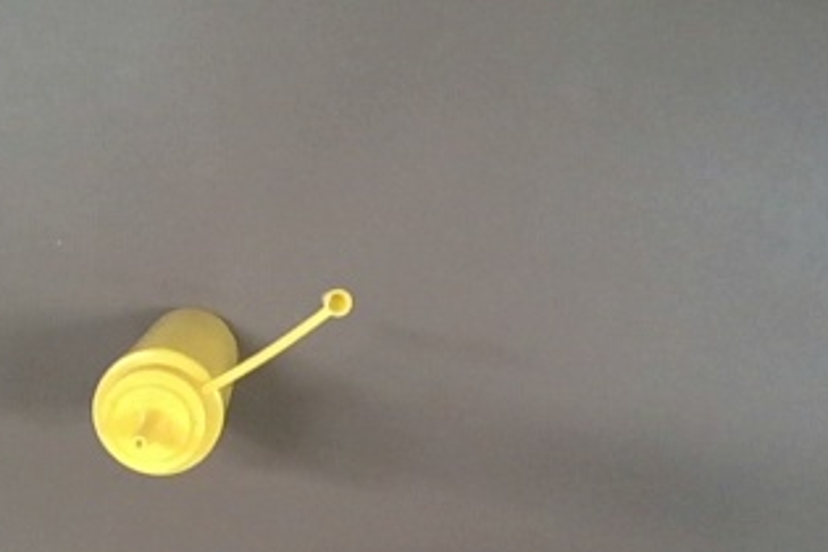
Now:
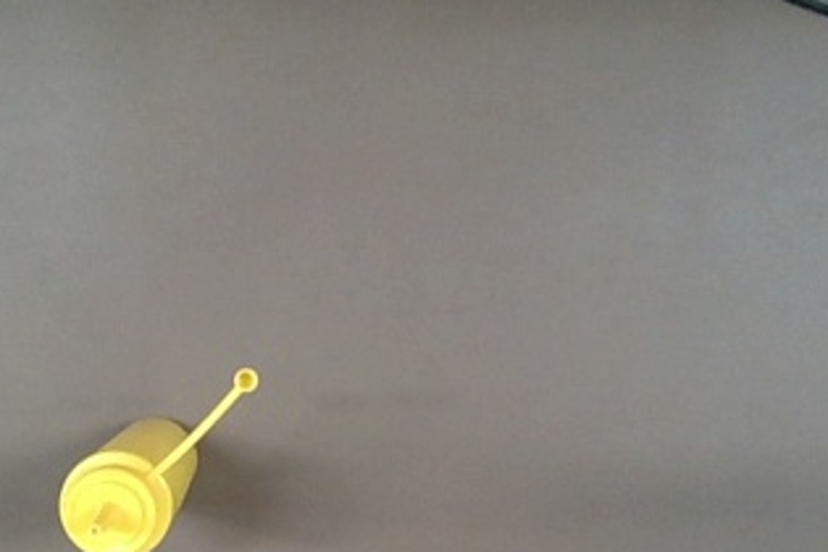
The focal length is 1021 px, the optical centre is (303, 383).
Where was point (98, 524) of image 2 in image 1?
[142, 435]
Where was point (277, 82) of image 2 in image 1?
out of view
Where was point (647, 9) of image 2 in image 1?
out of view
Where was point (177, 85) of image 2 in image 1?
out of view
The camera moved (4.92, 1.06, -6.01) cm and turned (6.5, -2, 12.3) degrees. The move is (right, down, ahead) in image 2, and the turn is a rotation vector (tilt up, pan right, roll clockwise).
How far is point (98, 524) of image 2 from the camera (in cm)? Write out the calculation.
Same point in image 1: (142, 435)
Lens distortion: small
With the camera's turn undone = (142, 435) rotated by (-6.5, 2, -12.3) degrees = (203, 581)
Shift in x = 203 − 98 = 105 px
Pixels from centre = 203 − 303 = -100 px
Depth = (focal length × move right − pixels from centre × move ahead) ÷ shift = (1021 × 4.92 − (-100) × (-6.01)) ÷ 105 = (5023.32 − 601) ÷ 105 = 4422.32 ÷ 105 = 42.1 cm
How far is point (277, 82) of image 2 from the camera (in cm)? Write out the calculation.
Same point in image 1: out of view, so can't triangulate
Depth by eye ≈ 55.3 cm
